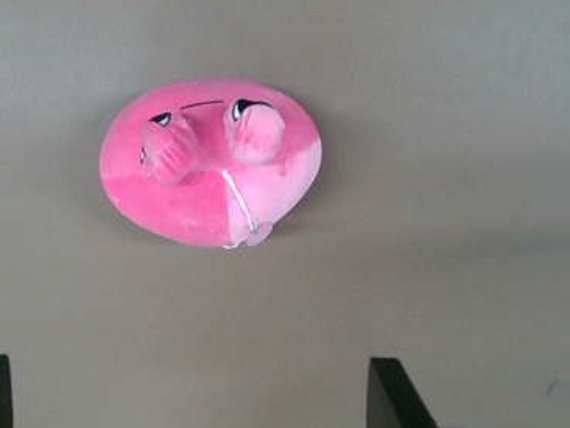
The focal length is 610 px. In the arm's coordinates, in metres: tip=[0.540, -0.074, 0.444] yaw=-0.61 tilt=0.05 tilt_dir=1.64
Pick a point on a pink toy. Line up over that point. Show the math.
Pink toy: at (207, 162)
Going straight down, the gripper lands at: (227, 222)
Gap right in the image ≈ -0.012 m
Gap up in the image ≈ 0.049 m
Image right, in the arm's axes = (cos(yaw), sin(yaw)) = (cos(-0.61), sin(-0.61)) = (0.820, -0.573)
Image up, in the arm's axes = (-sin(yaw), cos(yaw)) = (0.573, 0.820)
Move = gap right · image right + gap up · image up = -0.012 · (0.820, -0.573) + 0.049 · (0.573, 0.820) = (0.018, 0.047) m
Goal = tip + move = (0.540, -0.074) + (0.018, 0.047) = (0.558, -0.027) m
Length of the move = √(0.018² + 0.047²) = 0.050 m
Already lined up (within 0.02 m)? 0.050 ≥ 0.02, so no
